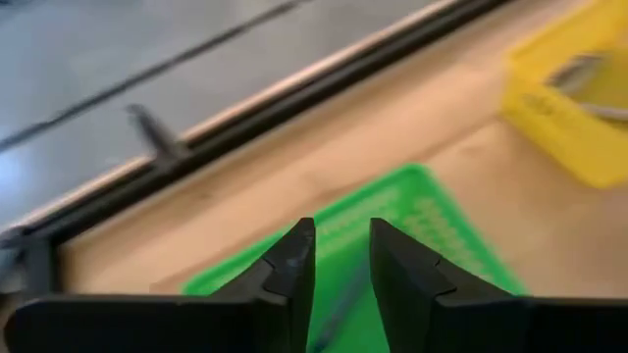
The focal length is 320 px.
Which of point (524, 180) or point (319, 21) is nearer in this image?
point (524, 180)

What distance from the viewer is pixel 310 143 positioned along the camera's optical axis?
0.268 metres

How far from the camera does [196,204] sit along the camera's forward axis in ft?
0.837

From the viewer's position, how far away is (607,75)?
0.258 m

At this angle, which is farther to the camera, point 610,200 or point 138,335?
point 610,200

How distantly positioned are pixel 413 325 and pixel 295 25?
1.818 m

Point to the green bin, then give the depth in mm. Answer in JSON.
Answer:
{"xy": [431, 226], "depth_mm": 187}

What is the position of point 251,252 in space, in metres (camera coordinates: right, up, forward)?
(-0.035, -0.040, 0.174)

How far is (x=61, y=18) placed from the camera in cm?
199.1

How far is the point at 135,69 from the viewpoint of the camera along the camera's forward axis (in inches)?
66.57

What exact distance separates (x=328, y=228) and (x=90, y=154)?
5.446 feet

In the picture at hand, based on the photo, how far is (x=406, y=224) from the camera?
208mm

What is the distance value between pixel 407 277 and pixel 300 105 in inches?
8.89

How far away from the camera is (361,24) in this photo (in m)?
1.616

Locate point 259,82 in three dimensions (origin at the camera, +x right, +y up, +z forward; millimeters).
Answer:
(-272, 464, 1527)

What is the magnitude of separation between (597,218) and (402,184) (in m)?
0.143

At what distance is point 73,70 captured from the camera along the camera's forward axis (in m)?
1.752

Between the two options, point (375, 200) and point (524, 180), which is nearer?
point (375, 200)
